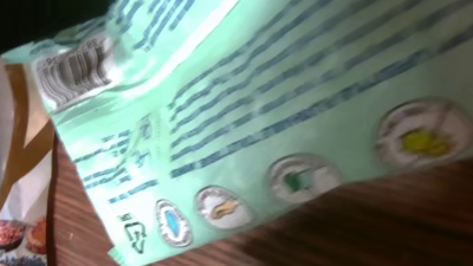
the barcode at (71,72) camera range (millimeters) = 92
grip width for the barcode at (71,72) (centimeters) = 1
